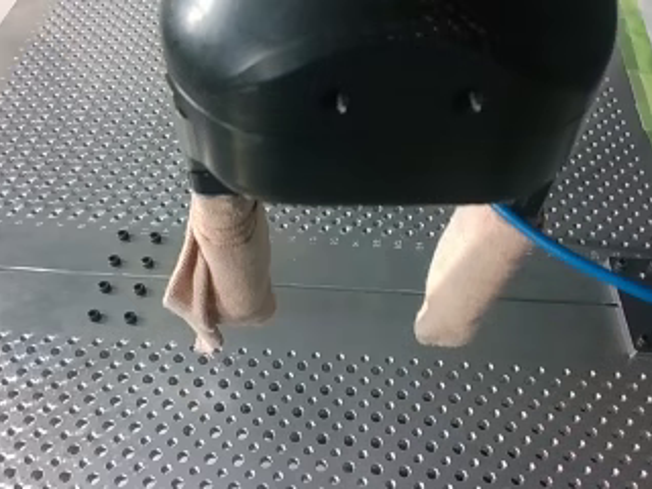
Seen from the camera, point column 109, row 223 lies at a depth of 23.3 in.
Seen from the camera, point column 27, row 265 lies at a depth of 21.8 in.
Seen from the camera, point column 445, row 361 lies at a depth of 19.6 in.
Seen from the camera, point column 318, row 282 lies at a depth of 21.6 in.
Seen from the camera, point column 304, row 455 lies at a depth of 17.6 in.
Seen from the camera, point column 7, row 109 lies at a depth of 27.4 in.
